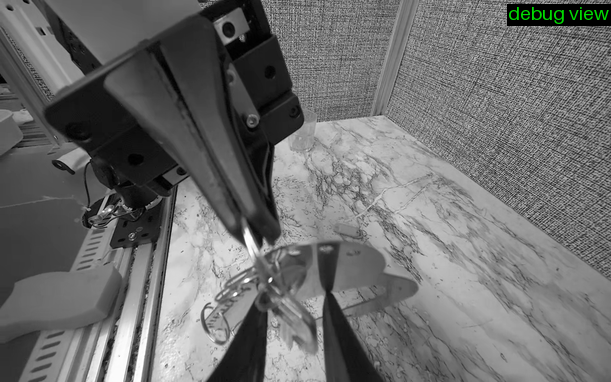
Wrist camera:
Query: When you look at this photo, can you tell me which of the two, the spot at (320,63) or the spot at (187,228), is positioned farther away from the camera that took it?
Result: The spot at (320,63)
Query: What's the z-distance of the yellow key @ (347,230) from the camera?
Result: 40.4 cm
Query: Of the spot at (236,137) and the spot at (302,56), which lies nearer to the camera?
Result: The spot at (236,137)
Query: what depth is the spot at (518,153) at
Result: 48.6 cm
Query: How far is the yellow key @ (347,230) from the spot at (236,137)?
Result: 37.0 cm
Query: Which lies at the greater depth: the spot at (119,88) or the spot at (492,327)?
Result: The spot at (492,327)
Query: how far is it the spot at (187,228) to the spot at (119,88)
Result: 36.6 cm
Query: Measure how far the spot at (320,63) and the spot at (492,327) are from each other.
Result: 72.1 cm
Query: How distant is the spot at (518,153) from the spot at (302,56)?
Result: 61.1 cm
